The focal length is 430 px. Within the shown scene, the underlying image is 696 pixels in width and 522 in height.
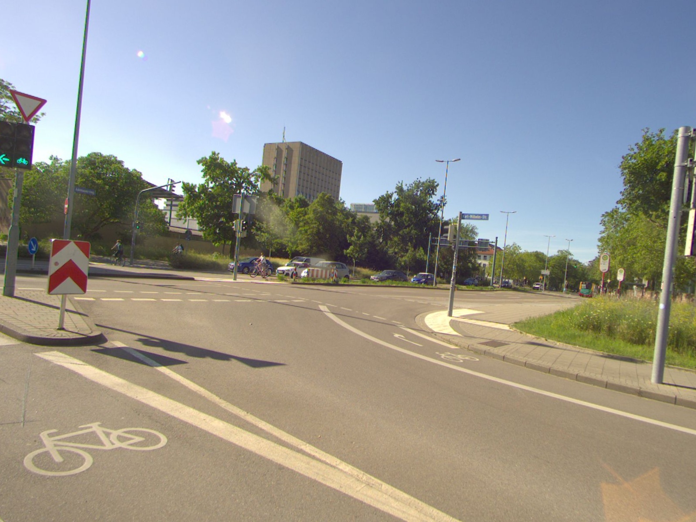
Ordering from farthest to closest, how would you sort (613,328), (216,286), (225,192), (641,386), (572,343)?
(225,192)
(216,286)
(613,328)
(572,343)
(641,386)

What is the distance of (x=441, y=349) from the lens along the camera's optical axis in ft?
31.1

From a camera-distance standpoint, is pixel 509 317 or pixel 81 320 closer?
pixel 81 320

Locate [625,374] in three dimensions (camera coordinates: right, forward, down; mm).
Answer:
(5527, 8205, 2169)

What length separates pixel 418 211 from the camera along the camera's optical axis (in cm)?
7937

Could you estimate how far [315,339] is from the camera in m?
8.81

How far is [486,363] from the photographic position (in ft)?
27.9

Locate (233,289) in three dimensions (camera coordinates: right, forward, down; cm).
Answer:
(-468, 1784, 112)

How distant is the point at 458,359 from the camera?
8.60m

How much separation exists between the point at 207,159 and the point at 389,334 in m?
42.6

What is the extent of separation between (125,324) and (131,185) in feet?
103

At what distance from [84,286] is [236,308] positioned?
16.8ft

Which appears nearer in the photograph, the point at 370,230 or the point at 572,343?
the point at 572,343

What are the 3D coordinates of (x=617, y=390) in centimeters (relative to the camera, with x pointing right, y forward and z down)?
(479, 730, 221)

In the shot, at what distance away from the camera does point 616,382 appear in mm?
7456

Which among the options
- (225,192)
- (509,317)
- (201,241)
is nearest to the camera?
(509,317)

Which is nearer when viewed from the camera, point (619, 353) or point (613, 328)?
point (619, 353)

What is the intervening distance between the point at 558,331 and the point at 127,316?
11022mm

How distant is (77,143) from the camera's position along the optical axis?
56.8 feet

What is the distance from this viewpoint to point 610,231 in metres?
59.6

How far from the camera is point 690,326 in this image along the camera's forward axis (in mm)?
10810

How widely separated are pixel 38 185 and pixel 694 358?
40418 millimetres

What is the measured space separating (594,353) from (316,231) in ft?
179
